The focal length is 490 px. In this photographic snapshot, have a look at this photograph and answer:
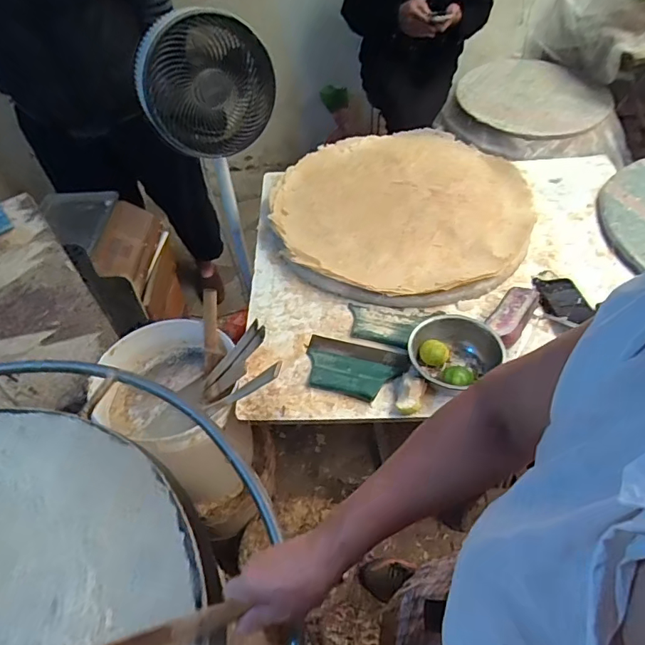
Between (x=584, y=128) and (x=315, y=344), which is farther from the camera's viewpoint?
(x=584, y=128)

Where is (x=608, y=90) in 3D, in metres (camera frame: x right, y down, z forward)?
(1.192, -0.965, 2.034)

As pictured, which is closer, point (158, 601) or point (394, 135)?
point (158, 601)

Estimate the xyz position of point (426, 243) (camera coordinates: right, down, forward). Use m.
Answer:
(0.233, -0.177, 1.087)

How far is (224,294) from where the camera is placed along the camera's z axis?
202.9cm

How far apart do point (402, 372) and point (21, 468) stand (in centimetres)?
59.9

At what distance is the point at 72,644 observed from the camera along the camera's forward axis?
481 millimetres

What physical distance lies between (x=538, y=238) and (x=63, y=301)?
1039 millimetres

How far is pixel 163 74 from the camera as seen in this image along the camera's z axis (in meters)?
1.012

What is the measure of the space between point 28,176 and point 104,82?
1.483 feet

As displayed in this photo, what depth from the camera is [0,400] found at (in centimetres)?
99.5

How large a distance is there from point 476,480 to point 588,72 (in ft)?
8.053

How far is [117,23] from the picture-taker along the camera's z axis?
4.234 feet

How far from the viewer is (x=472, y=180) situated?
1239 mm

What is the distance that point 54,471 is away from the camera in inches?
23.88

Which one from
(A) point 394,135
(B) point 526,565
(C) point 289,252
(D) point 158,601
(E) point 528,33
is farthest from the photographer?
(E) point 528,33

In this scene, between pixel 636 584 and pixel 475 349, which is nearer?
pixel 636 584

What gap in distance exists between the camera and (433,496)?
45.7cm

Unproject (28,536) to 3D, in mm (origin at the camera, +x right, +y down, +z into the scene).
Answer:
(-337, 246, 556)

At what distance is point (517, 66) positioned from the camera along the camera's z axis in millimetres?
2300

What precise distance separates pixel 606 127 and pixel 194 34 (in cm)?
157.6

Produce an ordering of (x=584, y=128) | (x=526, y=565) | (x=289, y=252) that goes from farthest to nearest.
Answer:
(x=584, y=128) > (x=289, y=252) > (x=526, y=565)

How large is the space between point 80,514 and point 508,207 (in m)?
1.050
